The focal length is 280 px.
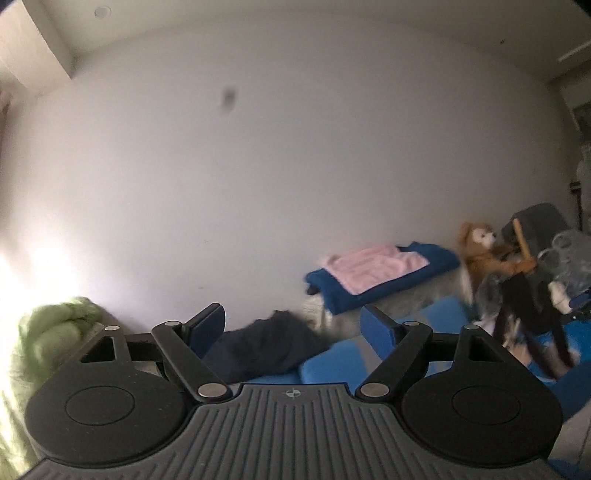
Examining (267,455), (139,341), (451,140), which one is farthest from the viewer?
(451,140)

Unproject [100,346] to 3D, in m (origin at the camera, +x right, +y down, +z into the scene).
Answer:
(-0.069, 0.036, 0.074)

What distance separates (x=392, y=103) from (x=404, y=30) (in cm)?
32.2

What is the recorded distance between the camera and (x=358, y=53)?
69.4 centimetres

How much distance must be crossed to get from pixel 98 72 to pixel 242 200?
68.5 centimetres

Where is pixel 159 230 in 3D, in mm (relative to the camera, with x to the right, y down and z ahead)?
(-414, -45, 763)

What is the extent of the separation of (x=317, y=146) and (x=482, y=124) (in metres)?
0.71

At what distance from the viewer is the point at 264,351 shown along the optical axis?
0.66 meters

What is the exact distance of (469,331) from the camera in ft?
0.27

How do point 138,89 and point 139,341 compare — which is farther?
point 138,89

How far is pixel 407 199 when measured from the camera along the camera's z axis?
2.757 feet

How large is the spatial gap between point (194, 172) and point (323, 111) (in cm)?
41.8

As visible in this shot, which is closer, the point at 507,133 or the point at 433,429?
the point at 433,429

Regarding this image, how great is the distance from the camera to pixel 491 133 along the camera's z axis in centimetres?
82.2

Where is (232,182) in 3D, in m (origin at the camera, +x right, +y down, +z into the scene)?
(-0.177, -0.182, 0.754)

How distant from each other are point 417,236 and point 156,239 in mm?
868

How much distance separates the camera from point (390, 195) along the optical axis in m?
0.83

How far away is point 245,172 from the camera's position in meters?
0.75

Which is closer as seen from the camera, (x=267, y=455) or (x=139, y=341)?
(x=267, y=455)

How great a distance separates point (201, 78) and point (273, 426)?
846mm

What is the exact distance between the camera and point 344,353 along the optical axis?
675 millimetres

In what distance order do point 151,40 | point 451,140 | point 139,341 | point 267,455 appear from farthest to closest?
point 451,140 → point 151,40 → point 139,341 → point 267,455

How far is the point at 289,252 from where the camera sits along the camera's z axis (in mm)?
834
